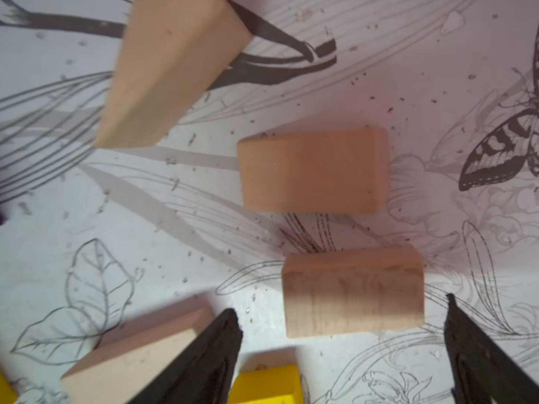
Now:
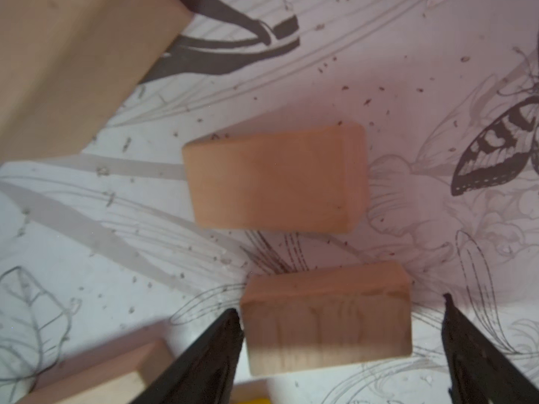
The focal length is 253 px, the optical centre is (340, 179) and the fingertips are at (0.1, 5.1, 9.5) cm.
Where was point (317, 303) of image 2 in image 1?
[346, 275]
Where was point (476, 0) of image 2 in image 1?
[481, 29]
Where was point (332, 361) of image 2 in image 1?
[356, 327]
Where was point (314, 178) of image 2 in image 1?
[349, 169]
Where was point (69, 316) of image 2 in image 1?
[133, 283]
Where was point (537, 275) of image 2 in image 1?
[533, 263]
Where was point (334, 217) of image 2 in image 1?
[365, 200]
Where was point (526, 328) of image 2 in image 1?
[524, 311]
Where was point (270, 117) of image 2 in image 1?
[309, 120]
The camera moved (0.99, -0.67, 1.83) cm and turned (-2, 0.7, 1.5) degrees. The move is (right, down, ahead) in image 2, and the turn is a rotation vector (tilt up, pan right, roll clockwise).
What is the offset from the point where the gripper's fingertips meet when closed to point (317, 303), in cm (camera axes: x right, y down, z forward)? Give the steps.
In image 1: (346, 275)
Lens distortion: small
Without the rotation = (346, 275) rotated by (2, -0.7, -1.5) degrees = (345, 265)
Parallax in y = 265 − 303 = -38 px
Pixels from centre = 265 − 179 = 86 px
Depth = (focal length × move down − pixels from centre × move ahead) / parallax = (253 × (-0.67) − 86 × 1.83) / (-38) = (-169.51 − 157.38) / (-38) = -326.89 / (-38) = 8.6 cm
Right of the camera ≈ -0.8 cm
Down from the camera ≈ 3.9 cm
From the fingertips = (right, down, depth) − fingertips = (-0.8, 3.9, 8.6) − (0.1, 5.1, 9.5) = (-0.9, -1.2, -0.9) cm
Would closing now pinch that exact spot? maybe
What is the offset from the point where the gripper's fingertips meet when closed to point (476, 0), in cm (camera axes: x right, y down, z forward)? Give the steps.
In image 1: (481, 29)
Lens distortion: small
Without the rotation = (481, 29) rotated by (2, -0.7, -1.5) degrees = (476, 14)
Parallax in y = 14 − 0 = 14 px
Pixels from centre = 14 − 179 = -165 px
Depth = (focal length × move down − pixels from centre × move ahead) / parallax = (253 × (-0.67) − (-165) × 1.83) / 14 = (-169.51 − (-301.95)) / 14 = 132.44 / 14 = 9.5 cm
Right of the camera ≈ 5.1 cm
Down from the camera ≈ -6.2 cm
From the fingertips = (right, down, depth) − fingertips = (5.1, -6.2, 9.5) − (0.1, 5.1, 9.5) = (5.0, -11.3, 0.0) cm
Would closing now pinch that exact spot? no
